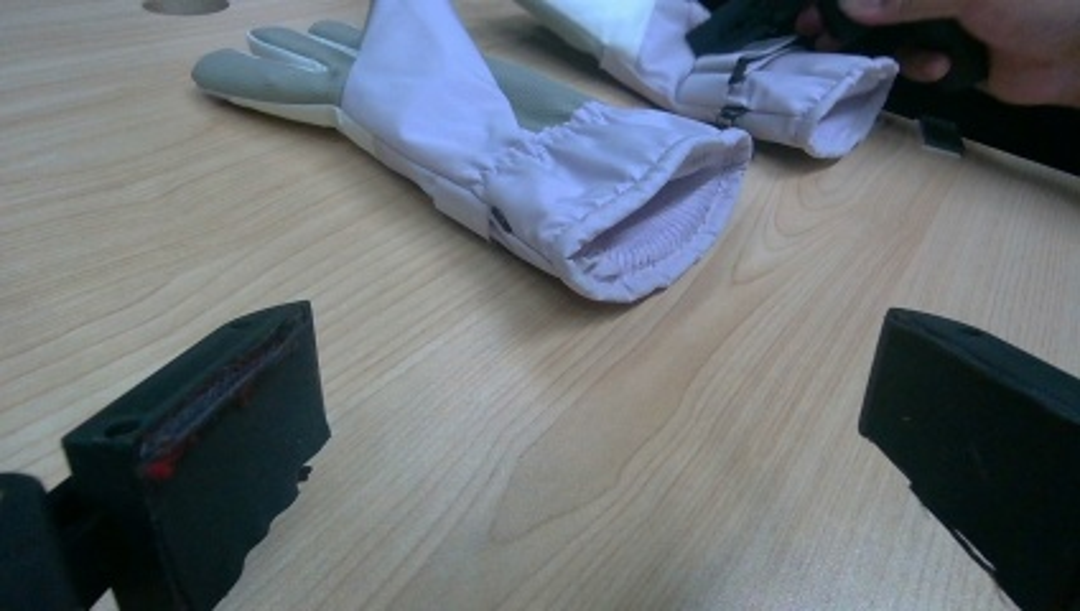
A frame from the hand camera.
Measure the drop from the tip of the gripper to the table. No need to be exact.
4cm

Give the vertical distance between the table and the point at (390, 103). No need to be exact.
3cm

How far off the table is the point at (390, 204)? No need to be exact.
0cm

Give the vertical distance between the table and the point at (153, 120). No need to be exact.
0cm

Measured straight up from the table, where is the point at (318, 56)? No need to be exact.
3cm

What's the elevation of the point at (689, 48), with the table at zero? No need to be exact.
3cm

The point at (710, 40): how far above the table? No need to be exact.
3cm

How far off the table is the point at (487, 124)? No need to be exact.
3cm

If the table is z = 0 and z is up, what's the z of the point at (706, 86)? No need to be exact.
2cm

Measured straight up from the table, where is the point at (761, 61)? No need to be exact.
4cm

